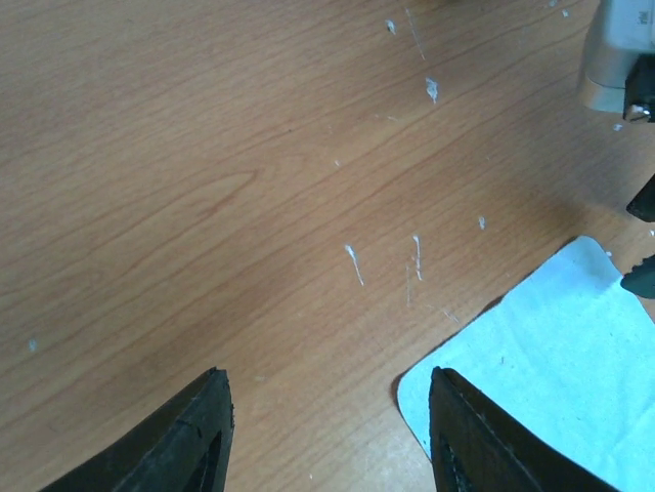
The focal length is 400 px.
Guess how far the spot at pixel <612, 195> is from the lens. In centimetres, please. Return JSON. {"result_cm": 21.0}
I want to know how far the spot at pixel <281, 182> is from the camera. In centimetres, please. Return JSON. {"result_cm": 17.7}
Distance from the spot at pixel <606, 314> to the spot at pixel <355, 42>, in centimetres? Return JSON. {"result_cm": 18.3}
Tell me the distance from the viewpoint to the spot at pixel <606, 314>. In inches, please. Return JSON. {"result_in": 7.7}
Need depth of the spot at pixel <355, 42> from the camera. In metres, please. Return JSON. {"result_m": 0.196}
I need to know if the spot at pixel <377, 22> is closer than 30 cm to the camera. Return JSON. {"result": true}
